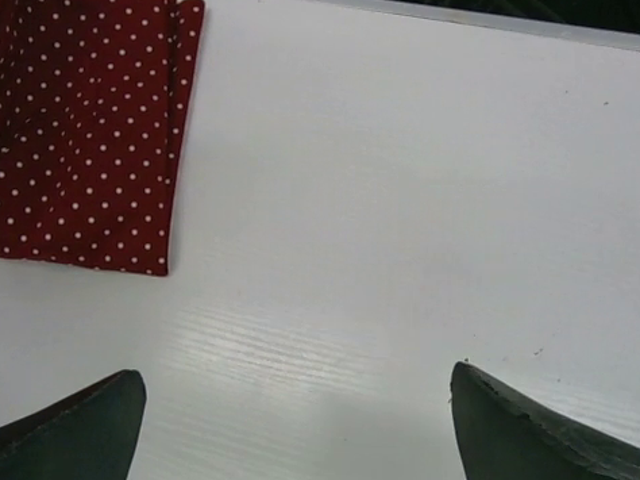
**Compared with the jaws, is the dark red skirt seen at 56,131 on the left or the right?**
left

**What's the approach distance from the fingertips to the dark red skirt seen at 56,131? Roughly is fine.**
25 cm

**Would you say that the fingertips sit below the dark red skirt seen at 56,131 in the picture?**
yes

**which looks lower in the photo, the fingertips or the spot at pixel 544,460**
the spot at pixel 544,460

